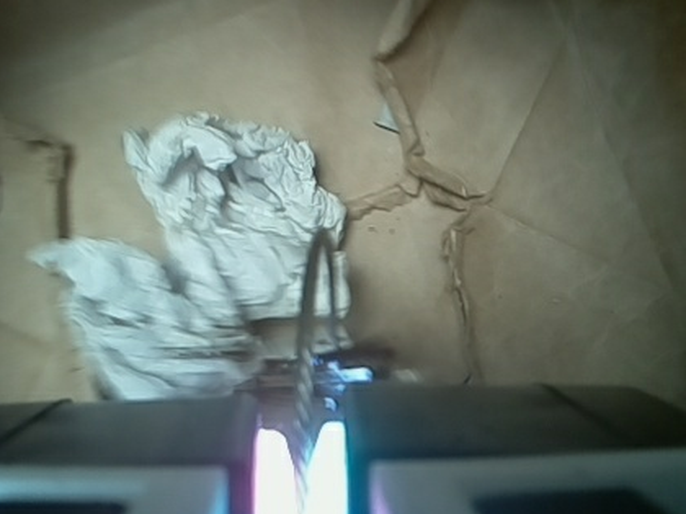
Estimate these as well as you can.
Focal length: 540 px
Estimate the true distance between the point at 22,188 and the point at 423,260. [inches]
It comes to 4.6 in.

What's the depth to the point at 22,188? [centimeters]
14.4 cm, roughly.

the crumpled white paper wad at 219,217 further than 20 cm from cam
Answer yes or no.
No

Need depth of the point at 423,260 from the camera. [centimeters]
That's 15.2 cm.

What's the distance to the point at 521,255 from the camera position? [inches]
6.0 in, roughly.

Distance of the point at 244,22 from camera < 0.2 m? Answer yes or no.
Yes

